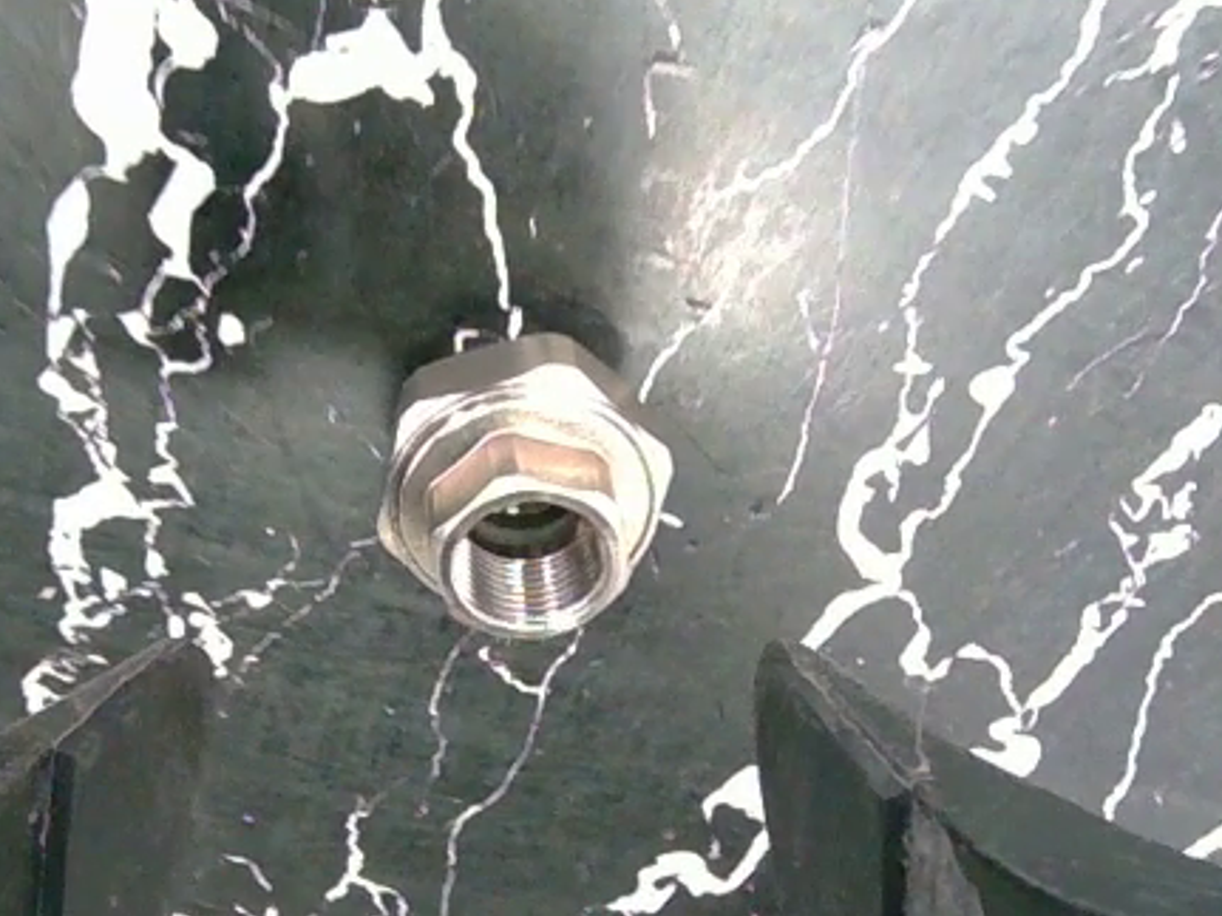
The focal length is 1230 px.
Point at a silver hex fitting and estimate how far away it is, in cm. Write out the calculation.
Position in the image: (525, 458)
Opposite edges: (499, 633), (554, 334)
Size in pixels = √((554 - 499)² + (633 - 334)²) = 304 px
Physical size ≈ 4.3 cm
Distance from the camera = focal length · physical size / size in pixels = 1230 · 4.3 / 304 = 17.4 cm
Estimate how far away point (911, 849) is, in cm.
8.9
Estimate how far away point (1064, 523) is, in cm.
22.1
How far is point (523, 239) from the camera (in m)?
0.182
